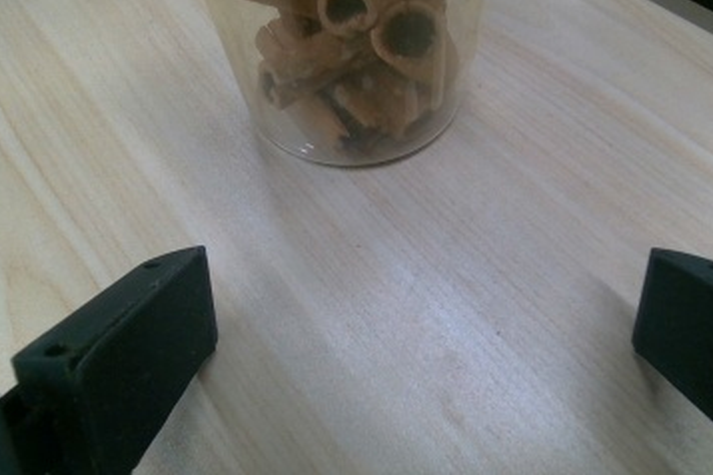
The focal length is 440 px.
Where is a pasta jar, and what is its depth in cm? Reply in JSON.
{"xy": [348, 62], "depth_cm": 9.4}
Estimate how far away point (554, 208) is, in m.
0.112
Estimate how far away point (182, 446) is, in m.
0.086
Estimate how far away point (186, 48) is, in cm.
13.9
